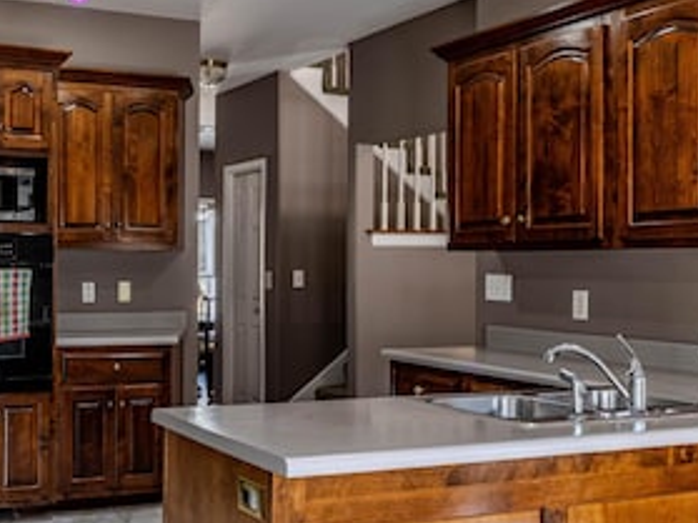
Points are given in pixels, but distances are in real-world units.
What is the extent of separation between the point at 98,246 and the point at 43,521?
57.6 inches

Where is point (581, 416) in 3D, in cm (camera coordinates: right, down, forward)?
(58, 40, 266)

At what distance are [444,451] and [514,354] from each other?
99.4 inches

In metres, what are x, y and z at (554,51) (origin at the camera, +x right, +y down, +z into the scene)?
(0.79, -0.83, 4.09)

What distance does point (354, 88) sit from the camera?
21.9 feet

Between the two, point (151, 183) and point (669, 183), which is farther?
point (151, 183)

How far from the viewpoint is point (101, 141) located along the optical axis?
5206 mm

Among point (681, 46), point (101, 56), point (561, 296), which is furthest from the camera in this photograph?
point (101, 56)

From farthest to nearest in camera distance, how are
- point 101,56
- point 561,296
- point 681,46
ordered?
point 101,56
point 561,296
point 681,46

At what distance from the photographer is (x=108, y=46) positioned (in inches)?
216

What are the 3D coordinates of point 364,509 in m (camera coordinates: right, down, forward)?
(0.03, 0.52, 2.12)

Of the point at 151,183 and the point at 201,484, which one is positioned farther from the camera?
the point at 151,183

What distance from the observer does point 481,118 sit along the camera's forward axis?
4455 millimetres

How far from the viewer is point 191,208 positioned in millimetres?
5593

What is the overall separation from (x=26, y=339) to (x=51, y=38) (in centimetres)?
172

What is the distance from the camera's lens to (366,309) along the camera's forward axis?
270 inches

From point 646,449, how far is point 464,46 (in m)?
2.47

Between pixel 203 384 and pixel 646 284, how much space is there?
7.45m

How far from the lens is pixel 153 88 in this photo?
534cm

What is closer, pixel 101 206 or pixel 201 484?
pixel 201 484

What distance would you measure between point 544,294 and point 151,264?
2.25 metres

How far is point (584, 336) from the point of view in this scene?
4379 millimetres

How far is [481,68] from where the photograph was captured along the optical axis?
4.46 meters
